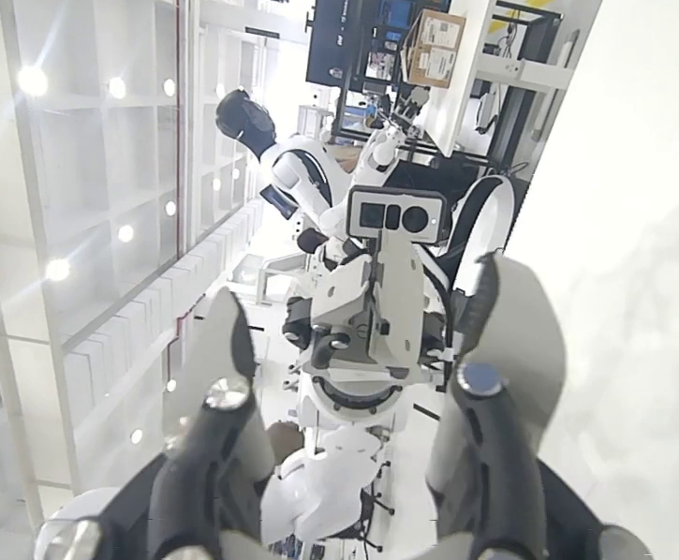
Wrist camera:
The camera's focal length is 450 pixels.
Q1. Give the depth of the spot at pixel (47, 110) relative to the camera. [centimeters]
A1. Roughly 386.5 centimeters

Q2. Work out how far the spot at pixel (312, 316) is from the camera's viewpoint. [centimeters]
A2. Roughly 20.1 centimeters

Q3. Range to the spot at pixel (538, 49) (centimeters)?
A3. Roughly 210.6 centimeters

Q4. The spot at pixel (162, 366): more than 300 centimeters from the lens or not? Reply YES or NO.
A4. YES

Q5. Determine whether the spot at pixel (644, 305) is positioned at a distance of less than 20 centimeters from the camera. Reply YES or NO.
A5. NO

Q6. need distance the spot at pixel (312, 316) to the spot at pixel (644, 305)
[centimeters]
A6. Roughly 24.8 centimeters

